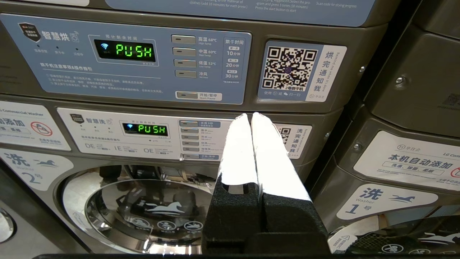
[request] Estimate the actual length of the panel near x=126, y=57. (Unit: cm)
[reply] 28.3 cm
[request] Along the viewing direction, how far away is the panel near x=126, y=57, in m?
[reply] 0.288 m
